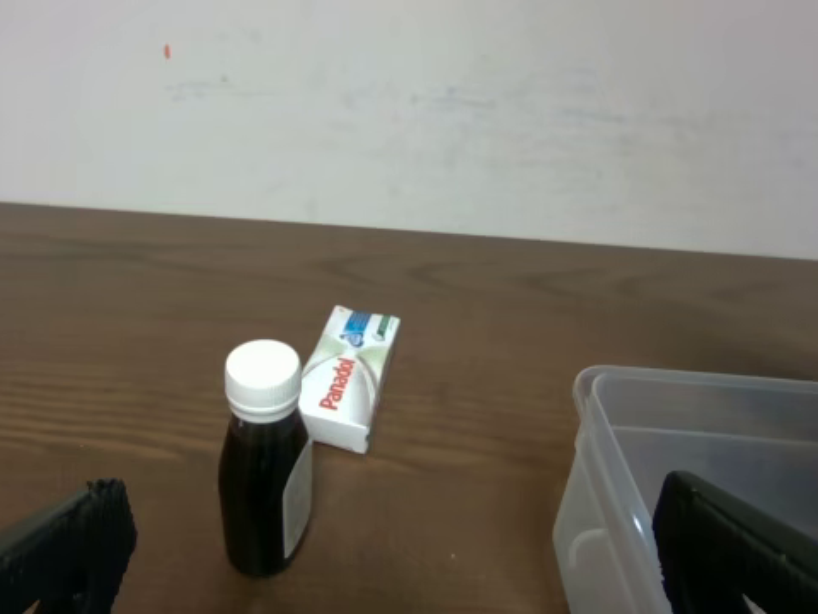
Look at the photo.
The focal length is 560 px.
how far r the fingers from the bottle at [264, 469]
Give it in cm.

about 14.0 cm

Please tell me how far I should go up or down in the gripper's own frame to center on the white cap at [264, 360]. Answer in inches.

down: 1.7 in

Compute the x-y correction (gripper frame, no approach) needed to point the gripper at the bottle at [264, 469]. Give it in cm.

left: 4.6 cm / down: 8.5 cm

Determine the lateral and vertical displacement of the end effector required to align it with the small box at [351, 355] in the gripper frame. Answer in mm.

left: 19 mm / down: 117 mm

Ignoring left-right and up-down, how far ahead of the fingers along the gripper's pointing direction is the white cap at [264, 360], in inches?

about 4.6 in

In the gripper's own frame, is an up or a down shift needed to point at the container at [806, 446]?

down

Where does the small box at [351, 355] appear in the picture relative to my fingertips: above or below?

above

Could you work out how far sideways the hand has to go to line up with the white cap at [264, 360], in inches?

left: 1.8 in

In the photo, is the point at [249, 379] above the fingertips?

yes

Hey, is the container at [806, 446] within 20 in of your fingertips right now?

yes

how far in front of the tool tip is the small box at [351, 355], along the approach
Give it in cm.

about 24.5 cm

